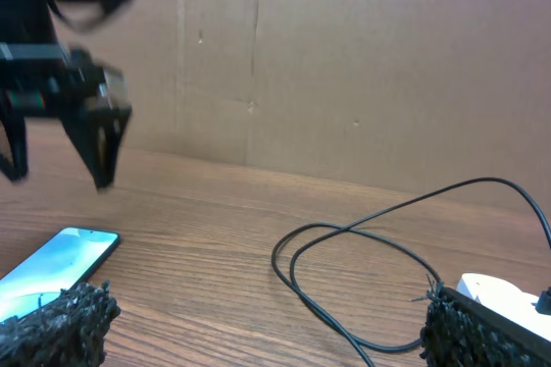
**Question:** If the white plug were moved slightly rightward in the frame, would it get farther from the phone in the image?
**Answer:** yes

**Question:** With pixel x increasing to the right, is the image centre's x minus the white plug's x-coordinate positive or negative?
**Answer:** negative

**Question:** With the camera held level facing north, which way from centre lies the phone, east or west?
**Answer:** west

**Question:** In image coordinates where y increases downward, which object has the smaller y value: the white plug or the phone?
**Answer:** the phone

